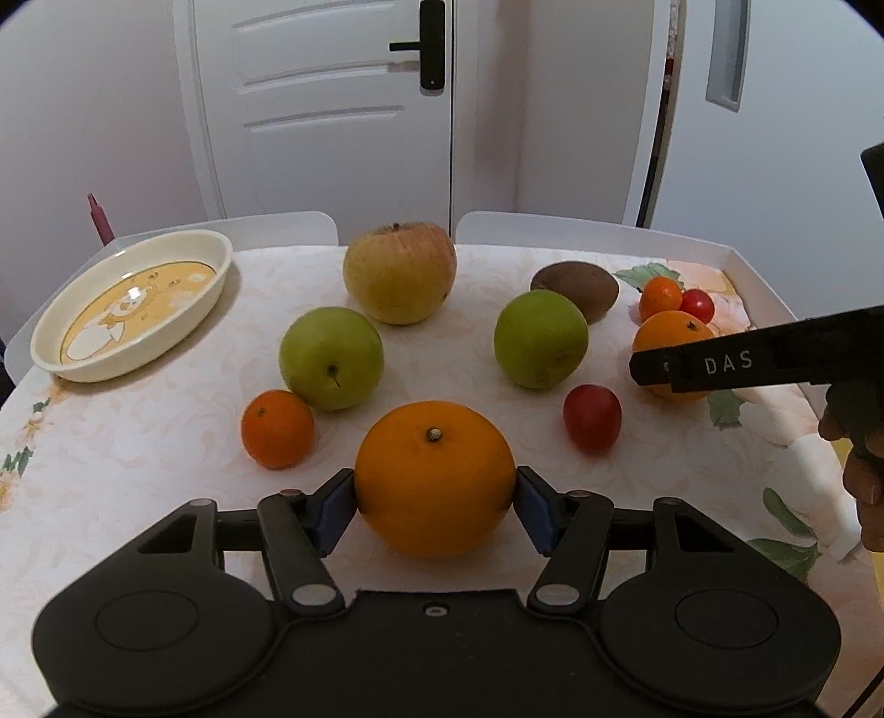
<question>How much jaw opening does the small orange at (277, 429) require?
[a] 3.6 centimeters [b] 1.8 centimeters</question>
<answer>[a] 3.6 centimeters</answer>
<question>How far does the camera sit from the small orange at (277, 429)?
[a] 10.6 centimeters [b] 6.3 centimeters [c] 17.6 centimeters</question>
<answer>[c] 17.6 centimeters</answer>
<question>Teleop here, how wide is the green apple at (332, 350) so I can set the jaws?
[a] 3.1 centimeters [b] 5.3 centimeters</question>
<answer>[b] 5.3 centimeters</answer>
<question>Give the 3D distance separating the small orange at (277, 429) and the cream plate at (133, 305).
[a] 25.0 centimeters [b] 7.2 centimeters [c] 13.4 centimeters [d] 3.8 centimeters</question>
<answer>[a] 25.0 centimeters</answer>
